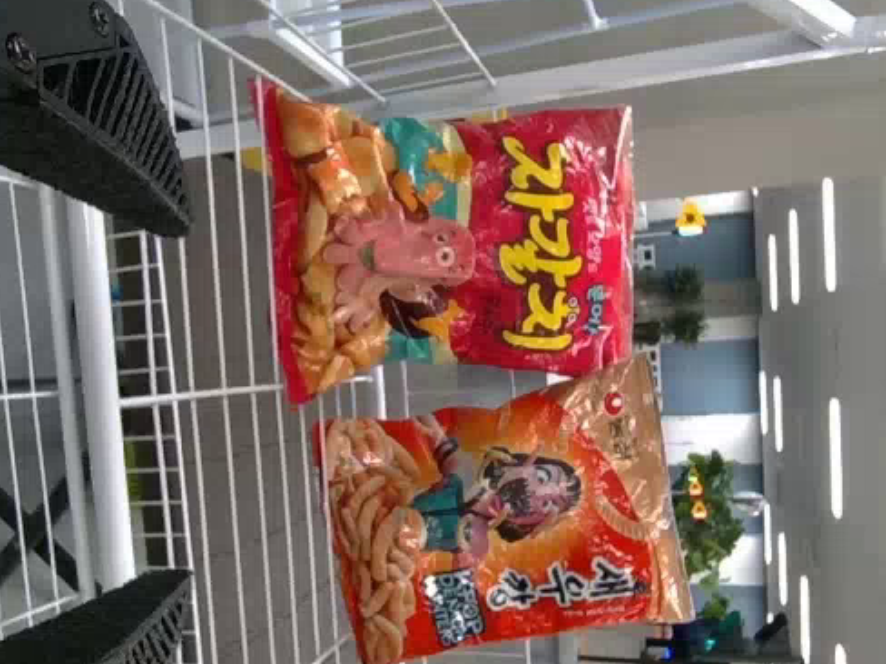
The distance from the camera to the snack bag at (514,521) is 42cm.
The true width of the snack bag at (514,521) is 15cm.
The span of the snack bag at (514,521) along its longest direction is 21cm.
